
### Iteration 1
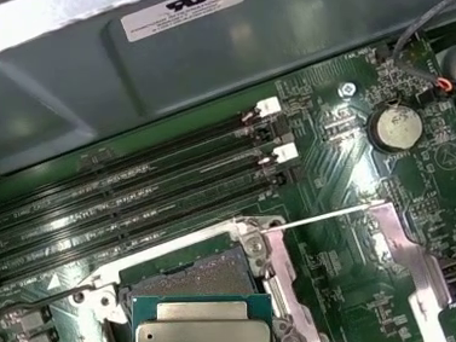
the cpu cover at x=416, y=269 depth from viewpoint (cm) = 17.0
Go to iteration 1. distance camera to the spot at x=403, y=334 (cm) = 22.2
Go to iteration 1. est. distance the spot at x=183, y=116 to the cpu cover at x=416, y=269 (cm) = 11.3

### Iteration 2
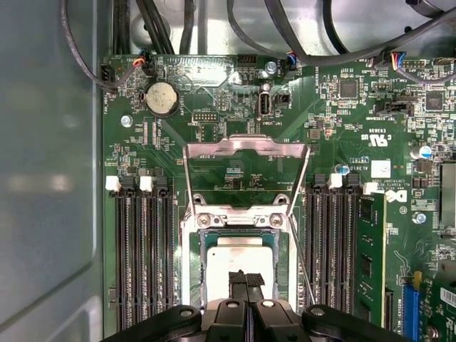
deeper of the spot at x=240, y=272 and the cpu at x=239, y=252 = cpu at x=239, y=252
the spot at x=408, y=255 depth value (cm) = 18.8
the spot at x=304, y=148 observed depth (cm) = 13.6
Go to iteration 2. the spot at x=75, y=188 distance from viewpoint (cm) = 15.9
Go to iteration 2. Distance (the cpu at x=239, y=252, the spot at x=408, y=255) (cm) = 11.6

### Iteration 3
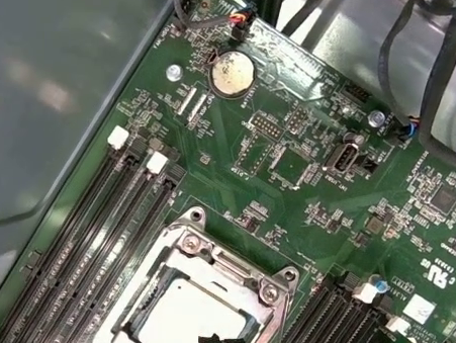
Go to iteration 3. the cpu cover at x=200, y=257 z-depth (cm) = 19.4
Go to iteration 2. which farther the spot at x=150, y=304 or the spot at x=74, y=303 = spot at x=150, y=304
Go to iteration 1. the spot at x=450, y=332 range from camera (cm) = 22.4
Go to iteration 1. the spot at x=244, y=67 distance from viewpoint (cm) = 19.1
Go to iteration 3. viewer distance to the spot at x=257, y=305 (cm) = 19.2
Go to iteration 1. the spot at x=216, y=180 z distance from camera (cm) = 21.6
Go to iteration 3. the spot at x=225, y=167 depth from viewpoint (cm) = 19.8
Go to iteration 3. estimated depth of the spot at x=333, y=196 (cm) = 20.2
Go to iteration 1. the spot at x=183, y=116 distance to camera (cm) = 21.6
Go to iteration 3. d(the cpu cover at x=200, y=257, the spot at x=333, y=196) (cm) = 7.2
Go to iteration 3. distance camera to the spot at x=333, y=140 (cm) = 20.2
